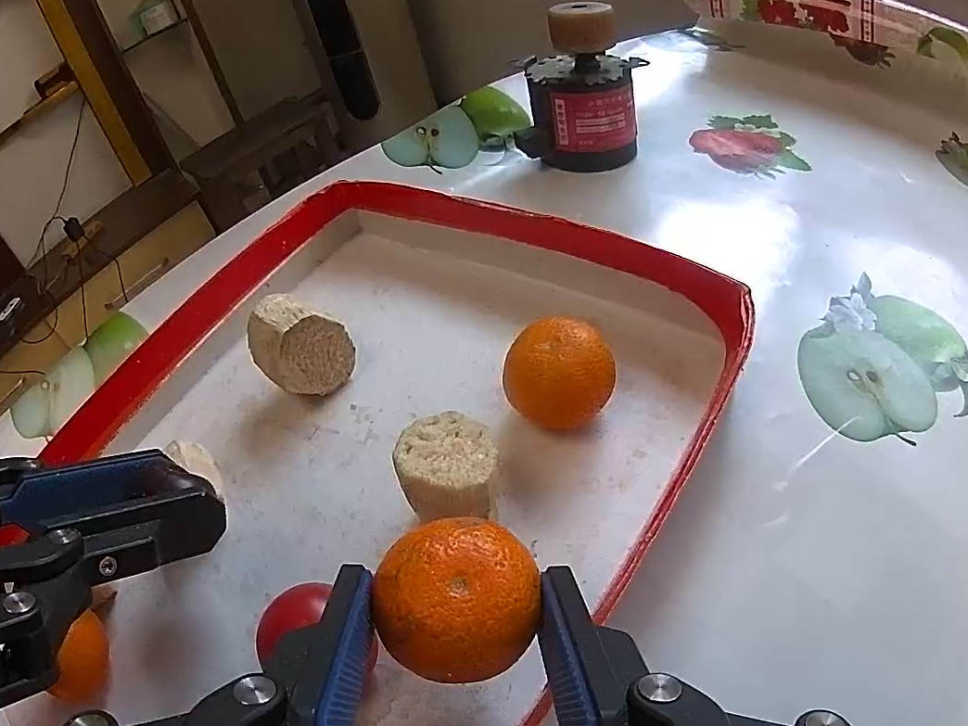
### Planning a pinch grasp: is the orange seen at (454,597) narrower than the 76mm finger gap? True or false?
True

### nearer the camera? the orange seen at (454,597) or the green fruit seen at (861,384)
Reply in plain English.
The orange is nearer.

